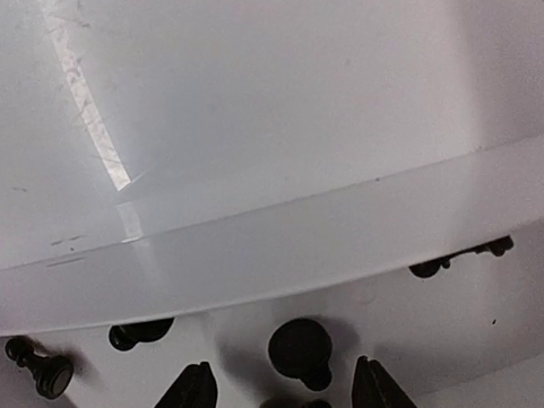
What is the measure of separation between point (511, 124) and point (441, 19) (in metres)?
0.03

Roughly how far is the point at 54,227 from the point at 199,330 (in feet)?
0.15

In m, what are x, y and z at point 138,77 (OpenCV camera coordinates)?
(-0.028, -0.026, 0.074)

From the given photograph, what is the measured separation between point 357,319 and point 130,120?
0.244 feet

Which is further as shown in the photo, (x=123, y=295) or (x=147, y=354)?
(x=147, y=354)

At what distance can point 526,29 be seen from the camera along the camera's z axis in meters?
0.07

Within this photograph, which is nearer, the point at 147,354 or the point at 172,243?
the point at 172,243

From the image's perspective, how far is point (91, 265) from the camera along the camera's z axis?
8.4cm

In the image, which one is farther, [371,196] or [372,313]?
[372,313]

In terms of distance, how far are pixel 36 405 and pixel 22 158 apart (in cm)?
10.5

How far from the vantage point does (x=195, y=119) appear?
0.255 feet

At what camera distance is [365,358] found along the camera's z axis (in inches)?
3.84

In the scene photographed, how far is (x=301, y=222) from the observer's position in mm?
75

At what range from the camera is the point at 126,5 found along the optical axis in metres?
0.07

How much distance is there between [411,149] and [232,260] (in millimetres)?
44

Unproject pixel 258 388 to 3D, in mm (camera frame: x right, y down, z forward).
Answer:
(-4, 56, 109)

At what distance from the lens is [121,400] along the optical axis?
116 mm

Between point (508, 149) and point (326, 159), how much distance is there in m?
0.04

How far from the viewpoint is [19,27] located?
7.0 centimetres

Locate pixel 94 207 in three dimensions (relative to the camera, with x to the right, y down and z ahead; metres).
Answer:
(-0.043, 0.001, 0.087)

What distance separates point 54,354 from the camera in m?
0.11
